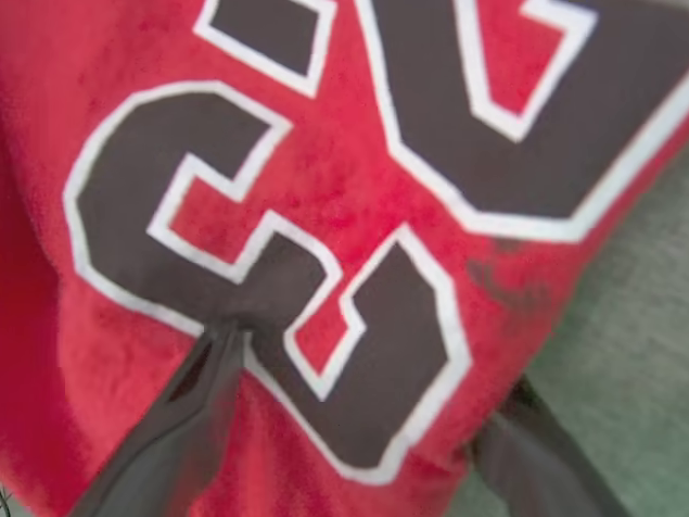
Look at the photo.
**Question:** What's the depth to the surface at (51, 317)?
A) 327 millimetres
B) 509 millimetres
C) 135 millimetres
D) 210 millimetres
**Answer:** C

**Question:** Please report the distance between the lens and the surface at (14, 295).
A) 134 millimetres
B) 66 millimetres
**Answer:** A

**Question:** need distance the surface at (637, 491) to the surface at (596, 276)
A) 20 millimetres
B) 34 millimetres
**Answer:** B

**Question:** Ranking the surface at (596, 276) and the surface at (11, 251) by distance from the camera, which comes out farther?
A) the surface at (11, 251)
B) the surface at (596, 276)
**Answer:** A

